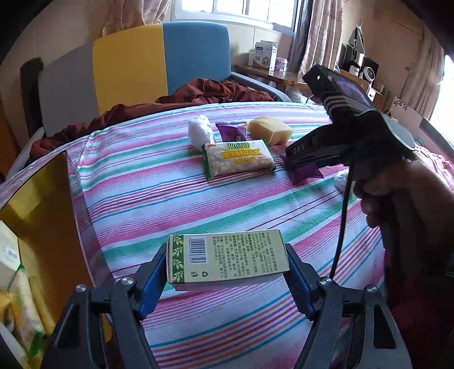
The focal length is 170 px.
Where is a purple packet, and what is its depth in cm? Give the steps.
Pixel: (232, 132)
Endpoints: (219, 132), (245, 131)
Apparent span = sqrt((245 - 219)^2 + (132 - 131)^2) = 26 px
Real span ≈ 4.1 cm
Distance from the camera = focal length * real span / apparent span = 170 * 4.1 / 26 = 26.8 cm
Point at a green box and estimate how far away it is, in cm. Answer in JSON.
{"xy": [212, 260], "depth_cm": 8.6}
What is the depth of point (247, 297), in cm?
13.5
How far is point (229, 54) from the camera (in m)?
0.742
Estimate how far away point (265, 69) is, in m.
0.973
